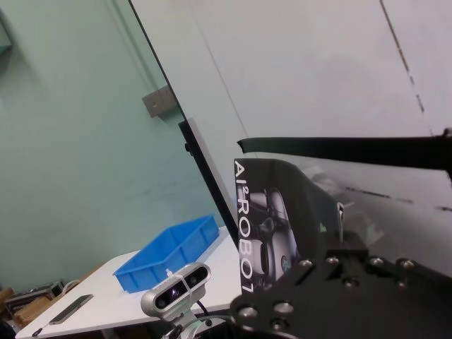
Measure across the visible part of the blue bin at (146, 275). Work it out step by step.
Real size: about 39.1 cm
Opposite edges: (120, 282), (215, 223)
Size in the image = sqrt((215 - 120)^2 + (282 - 223)^2) = 112 px
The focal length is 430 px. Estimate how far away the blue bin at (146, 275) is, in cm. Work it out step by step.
Distance = focal length * real size / size in the image = 430 * 39.1 / 112 = 150.1 cm
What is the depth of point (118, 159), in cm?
178.7
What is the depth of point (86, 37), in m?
1.626
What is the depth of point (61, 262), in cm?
217.8
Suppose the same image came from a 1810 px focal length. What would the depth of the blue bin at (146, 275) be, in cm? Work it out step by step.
Distance = focal length * real size / size in the image = 1810 * 39.1 / 112 = 631.9 cm
